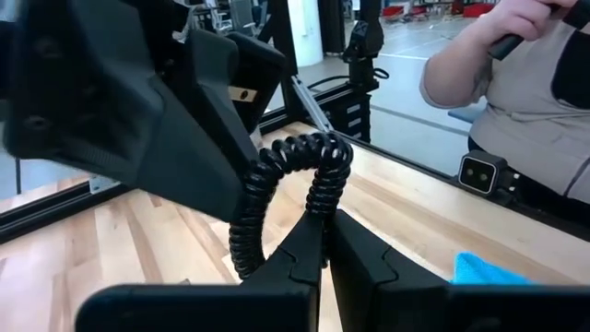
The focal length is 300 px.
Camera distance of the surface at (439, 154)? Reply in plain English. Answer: The distance from the camera to the surface at (439, 154) comes out to 2073 mm.
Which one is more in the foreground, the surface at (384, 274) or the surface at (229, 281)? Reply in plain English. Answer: The nearer to the camera, of the surface at (384, 274) and the surface at (229, 281), is the surface at (384, 274).
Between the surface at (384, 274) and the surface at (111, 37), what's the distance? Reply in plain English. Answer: The vector from the surface at (384, 274) to the surface at (111, 37) has a length of 102 mm.
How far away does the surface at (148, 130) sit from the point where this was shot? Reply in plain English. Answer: The distance between the lens and the surface at (148, 130) is 87 mm.
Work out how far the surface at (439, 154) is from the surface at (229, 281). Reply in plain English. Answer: Going straight from the surface at (439, 154) to the surface at (229, 281) covers 2045 mm.
